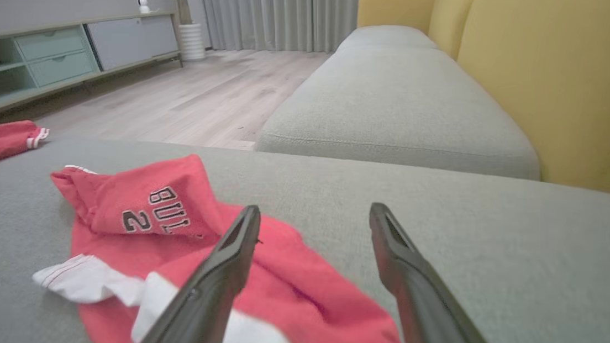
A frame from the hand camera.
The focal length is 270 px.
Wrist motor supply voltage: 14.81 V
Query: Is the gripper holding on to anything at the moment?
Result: No, its two fingers are apart with nothing gripped between them.
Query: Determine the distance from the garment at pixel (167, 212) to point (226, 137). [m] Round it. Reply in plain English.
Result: They're about 1.22m apart.
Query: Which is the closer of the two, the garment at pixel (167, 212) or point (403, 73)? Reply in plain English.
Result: The garment at pixel (167, 212), I think.
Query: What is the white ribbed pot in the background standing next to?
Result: It stands on the floor next to the low cabinet, near the curtains.
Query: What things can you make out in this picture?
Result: There is a pinkish-red garment with white parts, another red cloth, a grey and yellow sofa, a low cabinet, a white ribbed pot, grey curtains and two gripper fingers.
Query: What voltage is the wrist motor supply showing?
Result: 14.81 V
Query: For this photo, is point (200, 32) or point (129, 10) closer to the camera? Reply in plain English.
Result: Point (129, 10) is the nearer one.
